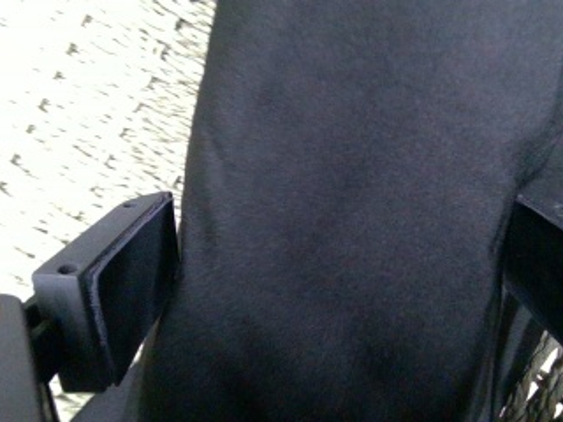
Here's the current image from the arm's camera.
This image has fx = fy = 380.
Measure the black garment at (354, 176) to the basket weave at (48, 115), straight line.
(a) 182 millimeters (b) 493 millimeters (c) 299 millimeters (d) 110 millimeters
(d)
Which lies at the greater depth: pixel (284, 153) or the basket weave at (48, 115)?
(a) the basket weave at (48, 115) (b) pixel (284, 153)
(a)
Estimate the distance from the camera to the dark cloth at (354, 211).
(a) 88 millimeters (b) 343 millimeters (c) 173 millimeters (d) 44 millimeters
(a)
Camera-to-pixel (428, 229) range?
(a) 137 millimeters (b) 87 millimeters
(b)
The black garment at (354, 176) vs pixel (71, 181): is the first one farther from the camera?
(a) Yes (b) No
(b)
Depth estimate for pixel (500, 231), please.
(a) 59 millimeters (b) 87 millimeters
(b)
In the actual world, the dark cloth at (354, 211) is how far from pixel (131, 150)?
(a) 43 millimeters (b) 87 millimeters
(b)
Tell me which of pixel (424, 41) and pixel (131, 150) sits nearer to the lens.
(a) pixel (131, 150) (b) pixel (424, 41)
(b)
